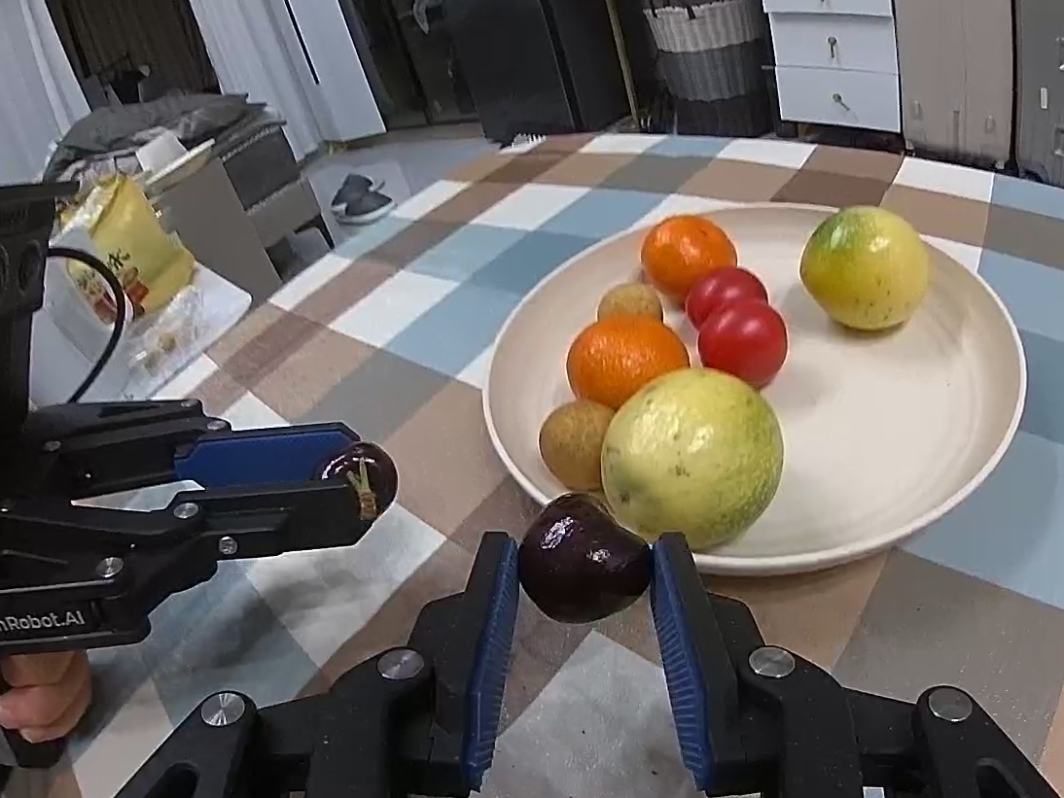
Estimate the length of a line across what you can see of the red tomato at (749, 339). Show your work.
Real size ≈ 3.4 cm
Edges: (707, 322), (786, 355)
Size in pixels = √((786 − 707)² + (355 − 322)²) = 86 px
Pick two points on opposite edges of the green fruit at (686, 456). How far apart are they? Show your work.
Real size ≈ 5.2 cm
Edges: (606, 438), (780, 477)
Size in pixels = √((780 − 606)² + (477 − 438)²) = 178 px
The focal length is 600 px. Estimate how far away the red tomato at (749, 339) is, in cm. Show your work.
Distance = focal length × real size ÷ size in pixels = 600 × 3.4 ÷ 86 = 23.7 cm
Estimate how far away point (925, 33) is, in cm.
117.1
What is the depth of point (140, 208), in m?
0.793
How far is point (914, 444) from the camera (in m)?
0.198
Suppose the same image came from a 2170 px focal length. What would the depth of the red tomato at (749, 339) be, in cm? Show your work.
Distance = focal length × real size ÷ size in pixels = 2170 × 3.4 ÷ 86 = 85.8 cm
